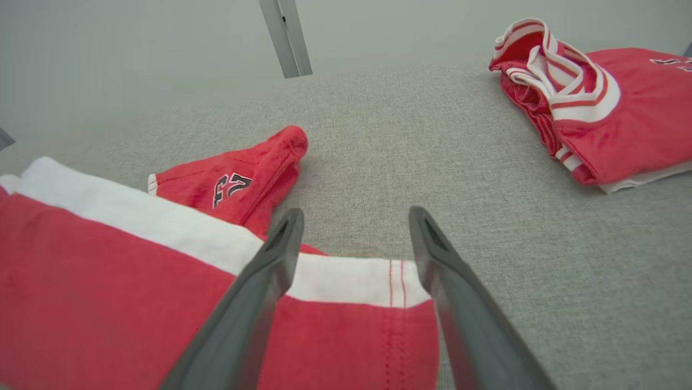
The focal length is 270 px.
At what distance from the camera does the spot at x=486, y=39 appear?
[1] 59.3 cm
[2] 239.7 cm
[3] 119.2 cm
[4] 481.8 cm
1
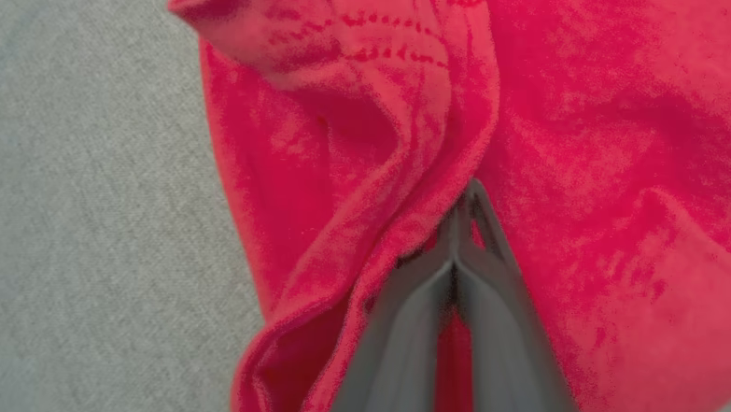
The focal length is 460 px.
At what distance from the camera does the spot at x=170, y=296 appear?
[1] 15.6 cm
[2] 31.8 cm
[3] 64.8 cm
1
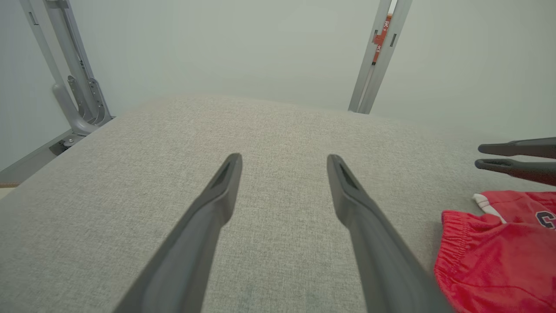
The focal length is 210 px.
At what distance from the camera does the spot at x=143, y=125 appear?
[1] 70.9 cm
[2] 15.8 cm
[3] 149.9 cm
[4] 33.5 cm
4
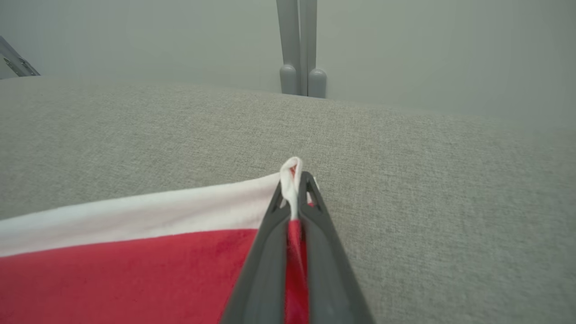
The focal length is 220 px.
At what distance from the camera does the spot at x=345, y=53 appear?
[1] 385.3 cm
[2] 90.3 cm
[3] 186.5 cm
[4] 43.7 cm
4
